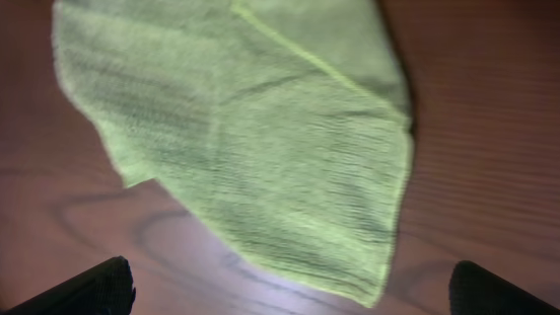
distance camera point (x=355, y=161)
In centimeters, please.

24.1 centimeters

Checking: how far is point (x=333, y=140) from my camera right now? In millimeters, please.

242 millimeters

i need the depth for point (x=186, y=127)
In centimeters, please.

27.4 centimeters

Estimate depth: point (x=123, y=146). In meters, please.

0.294 meters

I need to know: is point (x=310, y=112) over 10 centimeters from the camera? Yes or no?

yes

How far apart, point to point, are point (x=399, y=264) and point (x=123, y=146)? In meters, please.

0.252 meters

